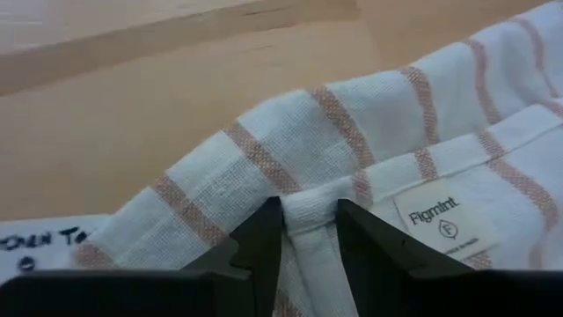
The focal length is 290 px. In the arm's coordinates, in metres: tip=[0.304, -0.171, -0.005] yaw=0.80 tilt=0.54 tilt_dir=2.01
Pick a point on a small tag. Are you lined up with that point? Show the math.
Small tag: pixel (444, 225)
Going straight down, the gripper lands at: (310, 211)
Error right in the image ≈ 0.049 m
Error up in the image ≈ -0.006 m
Image right, in the arm's axes = (cos(yaw), sin(yaw)) = (cos(0.80), sin(0.80)) = (0.697, 0.717)
Image up, in the arm's axes = (-sin(yaw), cos(yaw)) = (-0.717, 0.697)
Move = error right × image right + error up × image up = 0.049 × (0.697, 0.717) + (-0.006) × (-0.717, 0.697) = (0.038, 0.031) m
Target = tip + move = (0.304, -0.171) + (0.038, 0.031) = (0.342, -0.140) m
Length of the move = √(0.038² + 0.031²) = 0.049 m
Lined up (within 0.02 m)? 0.049 ≥ 0.02, so no
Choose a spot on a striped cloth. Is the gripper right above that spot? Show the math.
Striped cloth: pixel (452, 118)
Going straight down, the gripper lands at: (310, 211)
Error right in the image ≈ 0.059 m
Error up in the image ≈ 0.038 m
Image right, in the arm's axes = (cos(yaw), sin(yaw)) = (cos(0.80), sin(0.80)) = (0.697, 0.717)
Image up, in the arm's axes = (-sin(yaw), cos(yaw)) = (-0.717, 0.697)
Move = error right × image right + error up × image up = 0.059 × (0.697, 0.717) + 0.038 × (-0.717, 0.697) = (0.014, 0.069) m
Target = tip + move = (0.304, -0.171) + (0.014, 0.069) = (0.318, -0.102) m
Length of the move = √(0.014² + 0.069²) = 0.070 m
Lined up (within 0.02 m)? 0.070 ≥ 0.02, so no
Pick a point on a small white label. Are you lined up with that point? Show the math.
Small white label: pixel (36, 240)
Going straight down, the gripper lands at: (310, 211)
Error right in the image ≈ -0.097 m
Error up in the image ≈ -0.009 m
Image right, in the arm's axes = (cos(yaw), sin(yaw)) = (cos(0.80), sin(0.80)) = (0.697, 0.717)
Image up, in the arm's axes = (-sin(yaw), cos(yaw)) = (-0.717, 0.697)
Move = error right × image right + error up × image up = -0.097 × (0.697, 0.717) + (-0.009) × (-0.717, 0.697) = (-0.061, -0.076) m
Target = tip + move = (0.304, -0.171) + (-0.061, -0.076) = (0.243, -0.247) m
Length of the move = √((-0.061)² + (-0.076)²) = 0.097 m
Lined up (within 0.02 m)? 0.097 ≥ 0.02, so no
